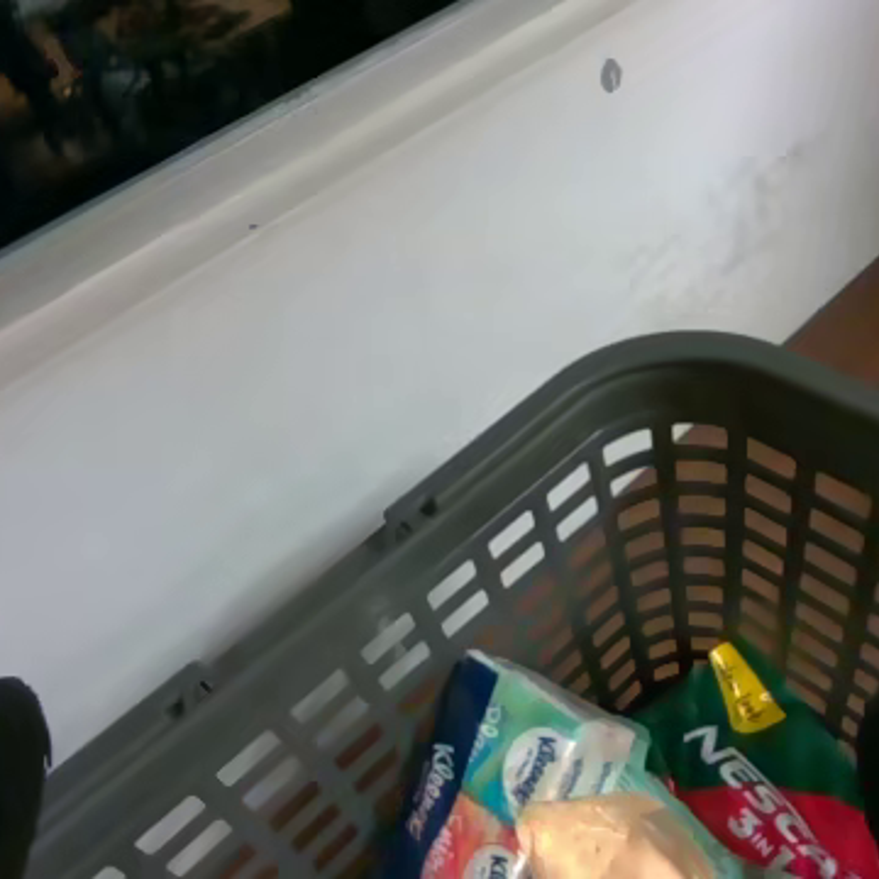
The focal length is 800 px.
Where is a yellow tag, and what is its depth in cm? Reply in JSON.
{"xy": [748, 699], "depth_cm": 44.9}
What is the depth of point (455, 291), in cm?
46.2
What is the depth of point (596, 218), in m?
0.513
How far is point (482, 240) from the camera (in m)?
0.459
